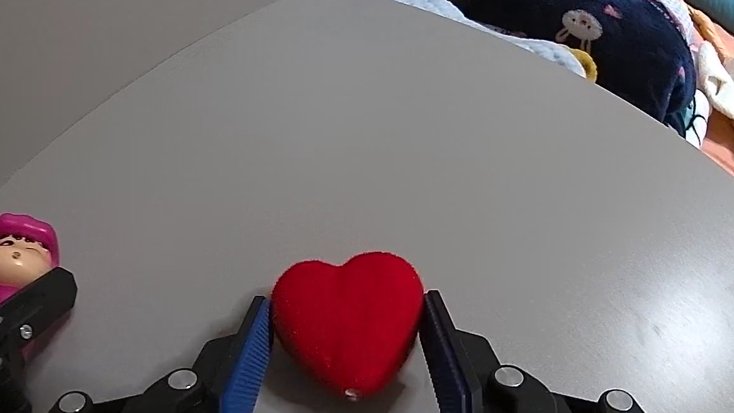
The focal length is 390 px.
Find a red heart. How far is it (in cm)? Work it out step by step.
Pixel: (345, 322)
Edges: (279, 336), (418, 318)
Apparent size = √((418 - 279)² + (336 - 318)²) = 140 px
True size ≈ 4.1 cm
Distance from the camera = focal length · true size / apparent size = 390 · 4.1 / 140 = 11.4 cm
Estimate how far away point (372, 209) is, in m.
0.163
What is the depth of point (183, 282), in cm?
15.1
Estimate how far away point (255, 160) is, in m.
0.189
